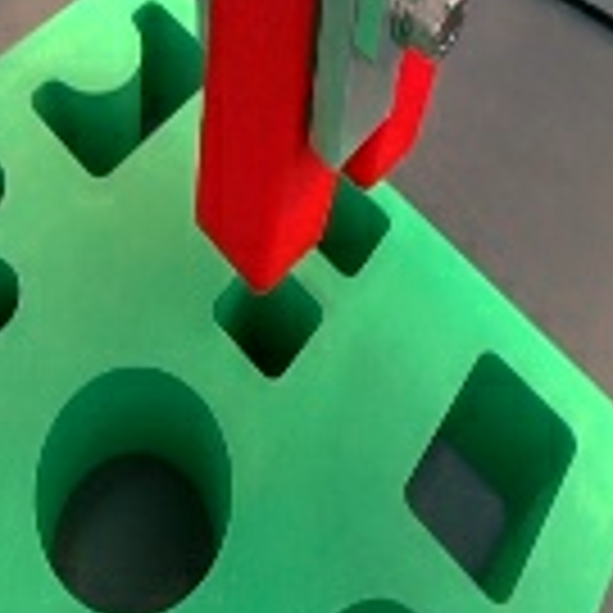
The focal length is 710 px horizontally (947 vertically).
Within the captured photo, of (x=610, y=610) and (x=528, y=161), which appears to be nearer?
(x=610, y=610)

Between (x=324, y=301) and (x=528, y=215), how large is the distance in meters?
0.14

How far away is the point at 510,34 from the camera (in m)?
0.38

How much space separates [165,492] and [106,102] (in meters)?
0.10

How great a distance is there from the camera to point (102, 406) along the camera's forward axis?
215 millimetres

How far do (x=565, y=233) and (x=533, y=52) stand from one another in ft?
0.29

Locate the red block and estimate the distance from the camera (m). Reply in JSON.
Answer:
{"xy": [283, 11], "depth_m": 0.122}

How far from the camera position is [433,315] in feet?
0.77

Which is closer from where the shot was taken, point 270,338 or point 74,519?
point 74,519

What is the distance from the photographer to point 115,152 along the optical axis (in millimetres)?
265

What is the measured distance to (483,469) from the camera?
267 mm

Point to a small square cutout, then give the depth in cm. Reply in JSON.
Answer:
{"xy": [270, 329], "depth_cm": 25.1}

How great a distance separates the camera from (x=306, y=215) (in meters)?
0.16

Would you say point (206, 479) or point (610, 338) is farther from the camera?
point (610, 338)

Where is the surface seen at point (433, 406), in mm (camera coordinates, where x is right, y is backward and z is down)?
(38, -222, 22)

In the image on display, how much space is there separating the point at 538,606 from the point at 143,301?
0.13 meters

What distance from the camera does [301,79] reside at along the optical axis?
5.16 inches

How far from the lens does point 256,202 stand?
15.2 centimetres

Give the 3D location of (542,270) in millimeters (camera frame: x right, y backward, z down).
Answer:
(101, -317, -13)
